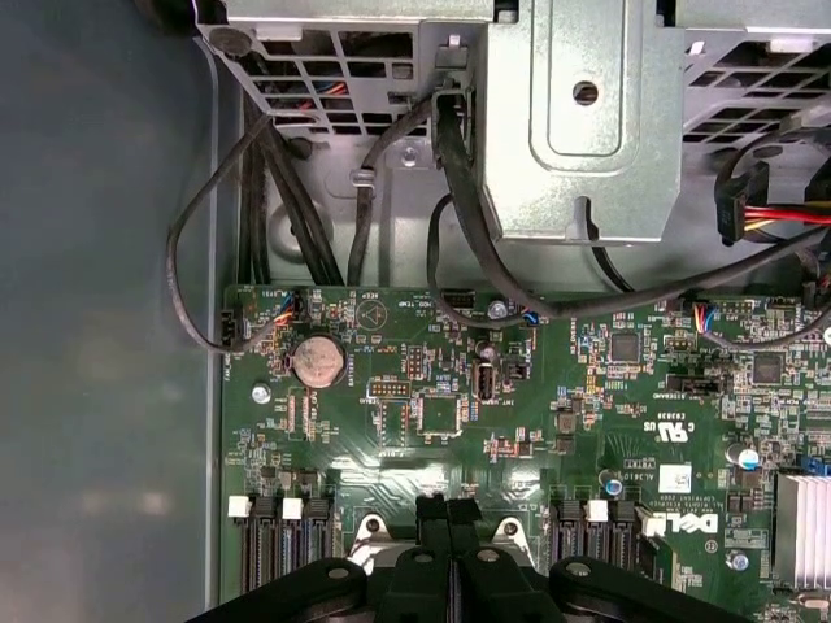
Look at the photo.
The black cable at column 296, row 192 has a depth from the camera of 21.2 cm.
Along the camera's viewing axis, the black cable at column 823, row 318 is 19.5 cm out.
